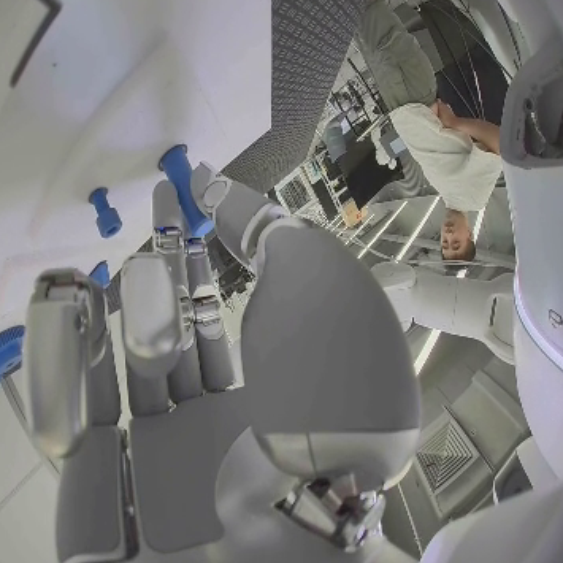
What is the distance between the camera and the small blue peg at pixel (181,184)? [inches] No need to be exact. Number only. 4
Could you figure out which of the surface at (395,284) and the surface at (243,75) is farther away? surface at (395,284)
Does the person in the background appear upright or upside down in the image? Upside down
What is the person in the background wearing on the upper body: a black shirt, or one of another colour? White
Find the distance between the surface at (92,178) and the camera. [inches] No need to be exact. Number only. 3
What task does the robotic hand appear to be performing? Grasping a blue part
